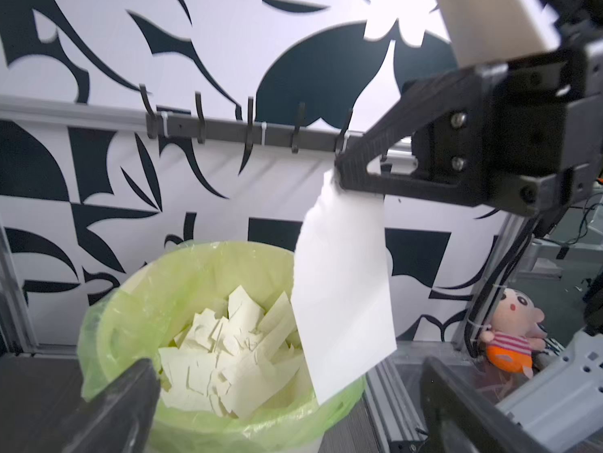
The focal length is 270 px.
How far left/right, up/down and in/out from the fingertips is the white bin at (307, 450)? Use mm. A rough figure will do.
right 21 mm / down 182 mm / forward 62 mm
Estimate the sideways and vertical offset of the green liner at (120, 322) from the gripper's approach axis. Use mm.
left 163 mm / down 121 mm
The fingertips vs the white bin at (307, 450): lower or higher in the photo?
higher
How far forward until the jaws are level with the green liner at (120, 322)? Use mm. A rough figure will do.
about 138 mm
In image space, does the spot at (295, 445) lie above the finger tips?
no
